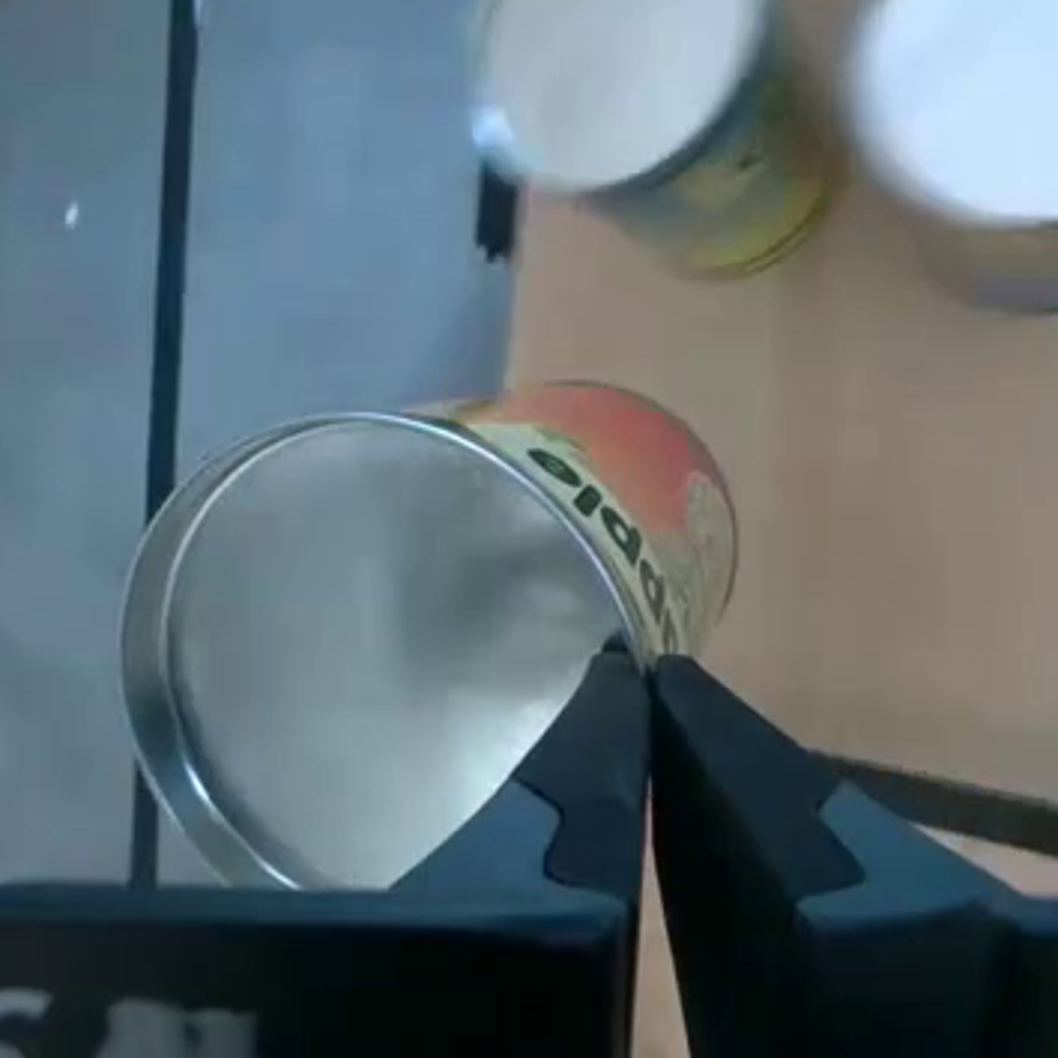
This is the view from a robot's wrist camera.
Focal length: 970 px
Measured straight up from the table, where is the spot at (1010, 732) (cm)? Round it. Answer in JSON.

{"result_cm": 0}

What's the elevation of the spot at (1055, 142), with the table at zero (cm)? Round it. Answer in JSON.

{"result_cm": 9}

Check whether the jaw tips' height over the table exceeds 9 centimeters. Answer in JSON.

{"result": true}

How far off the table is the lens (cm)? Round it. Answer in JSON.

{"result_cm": 28}

